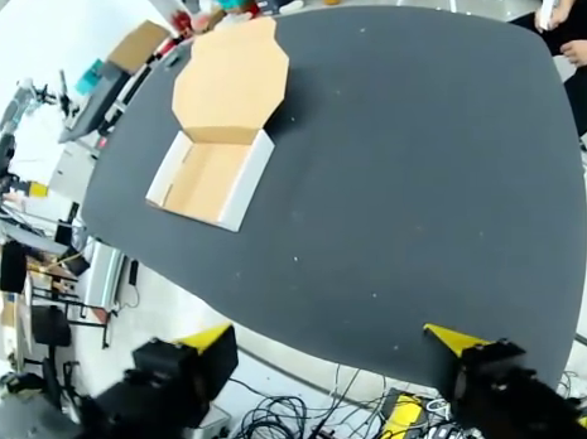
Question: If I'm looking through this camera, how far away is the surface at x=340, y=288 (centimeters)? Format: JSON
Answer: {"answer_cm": 28.2}

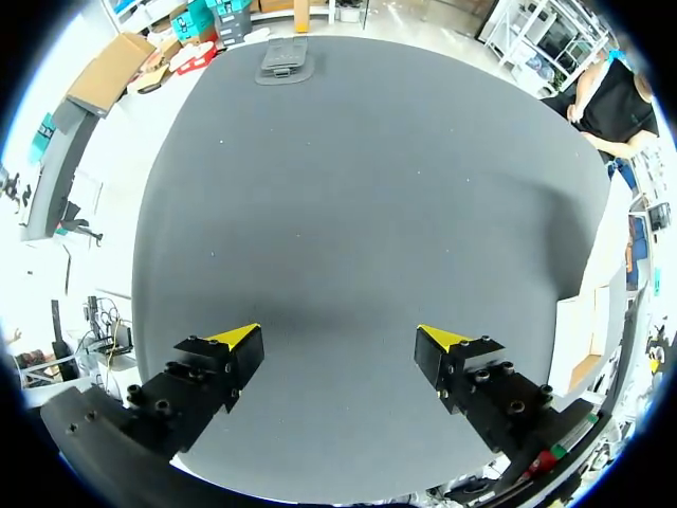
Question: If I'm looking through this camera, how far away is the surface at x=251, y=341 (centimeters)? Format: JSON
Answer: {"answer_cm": 8.9}

